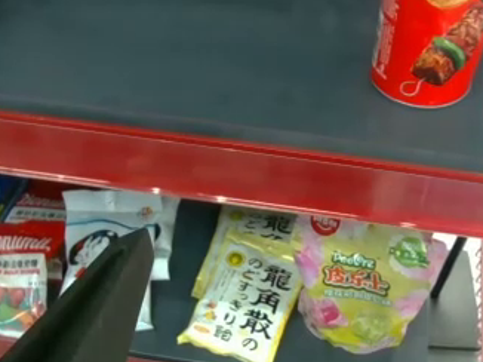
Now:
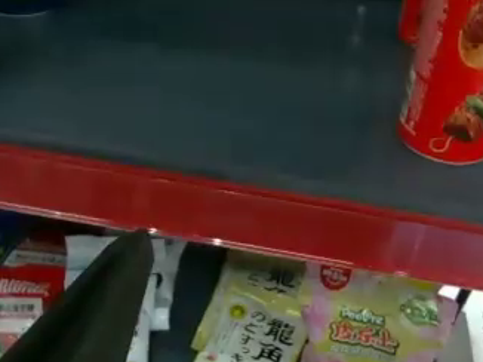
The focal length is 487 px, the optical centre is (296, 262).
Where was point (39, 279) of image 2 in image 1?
[40, 235]
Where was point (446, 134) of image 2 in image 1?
[416, 77]
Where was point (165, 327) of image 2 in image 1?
[165, 276]
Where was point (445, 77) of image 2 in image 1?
[410, 18]
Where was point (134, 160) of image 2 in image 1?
[105, 118]
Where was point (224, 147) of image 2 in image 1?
[194, 100]
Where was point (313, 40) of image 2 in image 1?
out of view
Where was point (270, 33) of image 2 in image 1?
out of view
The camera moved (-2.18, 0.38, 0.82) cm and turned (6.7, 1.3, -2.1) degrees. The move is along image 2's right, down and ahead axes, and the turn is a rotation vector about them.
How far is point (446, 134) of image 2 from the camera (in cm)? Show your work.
In image 1: (416, 77)
Lens distortion: small
Corrected for the turn = (416, 77) rotated by (-6.7, -1.3, 2.1) degrees = (406, 145)
Shift in x = 406 - 446 = -40 px
Pixels from centre = 406 - 296 = 110 px
Depth = (focal length × move right - pixels from centre × move ahead) / shift = (487 × (-2.18) - 110 × 0.82) / (-40) = (-1061.66 - 90.2) / (-40) = -1151.86 / (-40) = 28.8 cm
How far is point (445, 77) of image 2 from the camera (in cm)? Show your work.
In image 1: (410, 18)
Lens distortion: small
Corrected for the turn = (410, 18) rotated by (-6.7, -1.3, 2.1) degrees = (401, 90)
Shift in x = 401 - 445 = -44 px
Pixels from centre = 401 - 296 = 105 px
Depth = (focal length × move right - pixels from centre × move ahead) / shift = (487 × (-2.18) - 105 × 0.82) / (-44) = (-1061.66 - 86.1) / (-44) = -1147.76 / (-44) = 26.1 cm
